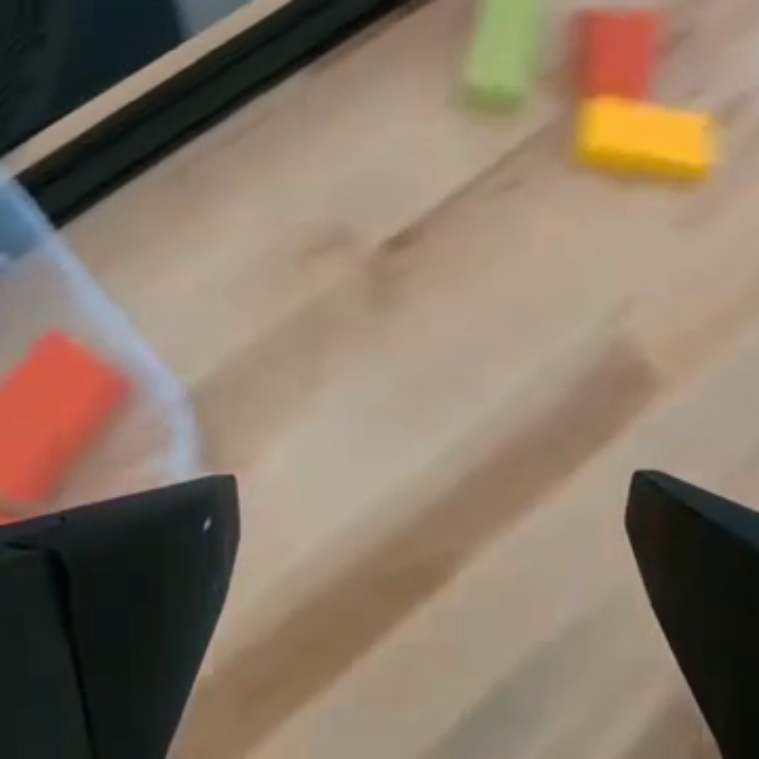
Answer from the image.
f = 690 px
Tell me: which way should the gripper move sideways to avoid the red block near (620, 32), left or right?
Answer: left
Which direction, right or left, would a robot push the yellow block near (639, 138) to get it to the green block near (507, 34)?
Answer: left
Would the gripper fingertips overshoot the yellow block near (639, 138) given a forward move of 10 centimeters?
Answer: no
